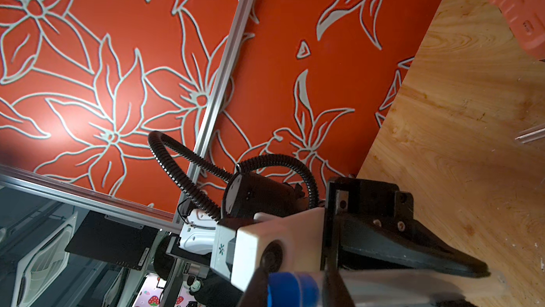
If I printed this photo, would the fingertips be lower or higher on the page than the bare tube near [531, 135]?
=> Lower
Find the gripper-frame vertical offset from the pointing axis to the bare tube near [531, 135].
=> Down 2.3 in
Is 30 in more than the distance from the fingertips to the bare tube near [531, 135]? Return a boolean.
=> True
